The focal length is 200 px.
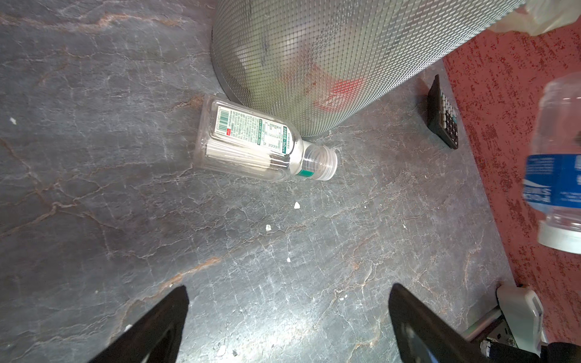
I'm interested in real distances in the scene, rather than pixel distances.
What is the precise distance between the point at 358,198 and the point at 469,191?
15.33 inches

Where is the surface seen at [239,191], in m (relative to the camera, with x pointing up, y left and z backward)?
(-0.013, 0.056, -0.237)

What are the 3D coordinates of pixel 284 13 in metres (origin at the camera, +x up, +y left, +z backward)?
(0.117, 0.003, -0.152)

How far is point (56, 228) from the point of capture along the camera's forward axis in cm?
16.1

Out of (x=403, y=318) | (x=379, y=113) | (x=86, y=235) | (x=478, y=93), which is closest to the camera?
(x=403, y=318)

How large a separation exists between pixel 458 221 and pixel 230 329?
19.80 inches

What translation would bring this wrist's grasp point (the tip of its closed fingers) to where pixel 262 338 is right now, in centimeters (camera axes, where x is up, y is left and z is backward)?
(-10.1, 2.5, -11.6)

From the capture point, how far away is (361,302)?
27.7 cm

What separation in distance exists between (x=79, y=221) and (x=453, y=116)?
72.6 centimetres

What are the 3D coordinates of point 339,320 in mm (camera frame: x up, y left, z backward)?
(-164, -65, -256)

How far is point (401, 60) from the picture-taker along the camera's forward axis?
158 mm

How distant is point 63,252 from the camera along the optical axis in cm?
15.9

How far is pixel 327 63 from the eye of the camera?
167 millimetres

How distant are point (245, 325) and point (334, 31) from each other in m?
0.255

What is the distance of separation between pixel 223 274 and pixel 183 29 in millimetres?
276

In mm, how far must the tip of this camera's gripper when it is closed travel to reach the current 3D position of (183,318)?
47

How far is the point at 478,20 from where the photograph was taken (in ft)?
0.408

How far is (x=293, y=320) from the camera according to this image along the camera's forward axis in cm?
22.9

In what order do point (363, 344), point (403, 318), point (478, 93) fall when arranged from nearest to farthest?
point (403, 318), point (363, 344), point (478, 93)

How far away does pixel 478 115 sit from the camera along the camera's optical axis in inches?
24.23

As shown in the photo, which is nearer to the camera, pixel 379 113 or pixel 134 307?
pixel 134 307

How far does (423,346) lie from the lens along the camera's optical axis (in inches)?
2.89

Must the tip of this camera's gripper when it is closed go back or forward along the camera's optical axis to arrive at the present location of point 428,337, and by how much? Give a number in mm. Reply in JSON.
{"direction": "back", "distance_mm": 25}

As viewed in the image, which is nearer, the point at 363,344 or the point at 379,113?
the point at 363,344

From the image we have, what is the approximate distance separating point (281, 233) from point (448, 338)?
7.63 inches

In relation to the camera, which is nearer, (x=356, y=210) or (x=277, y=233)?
(x=277, y=233)

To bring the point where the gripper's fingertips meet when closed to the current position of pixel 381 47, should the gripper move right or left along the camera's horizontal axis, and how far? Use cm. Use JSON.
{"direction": "right", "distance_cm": 6.8}
